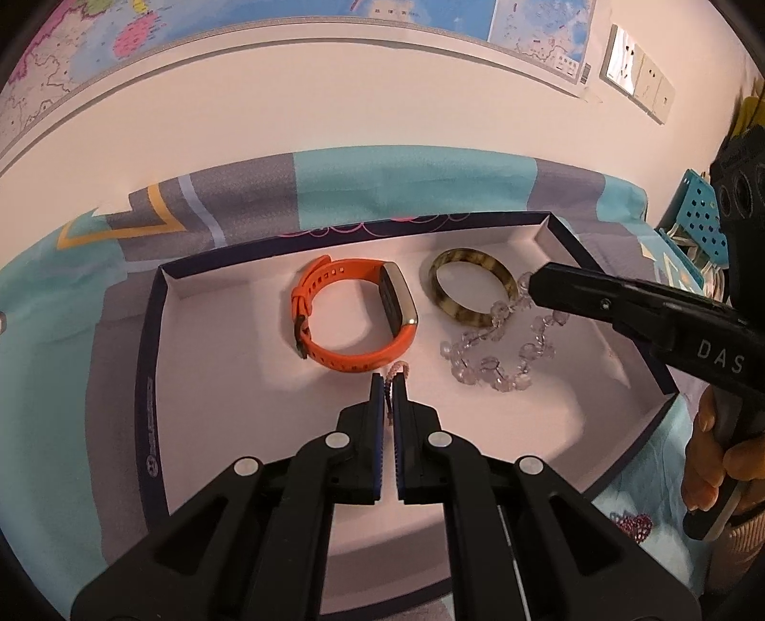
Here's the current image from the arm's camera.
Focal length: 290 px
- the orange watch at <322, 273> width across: 6 centimetres.
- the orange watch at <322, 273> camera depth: 16 centimetres.
